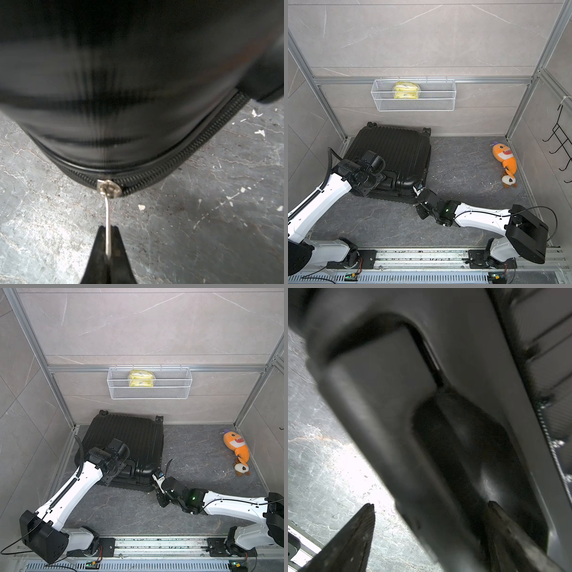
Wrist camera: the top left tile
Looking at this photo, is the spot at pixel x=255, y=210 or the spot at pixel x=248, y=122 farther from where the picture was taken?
The spot at pixel x=248, y=122
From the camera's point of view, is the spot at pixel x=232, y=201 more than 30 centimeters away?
No
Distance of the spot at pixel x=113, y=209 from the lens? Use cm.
17.9 centimeters
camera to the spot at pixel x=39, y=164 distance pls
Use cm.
18.6 centimeters
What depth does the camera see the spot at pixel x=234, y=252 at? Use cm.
18.1 centimeters
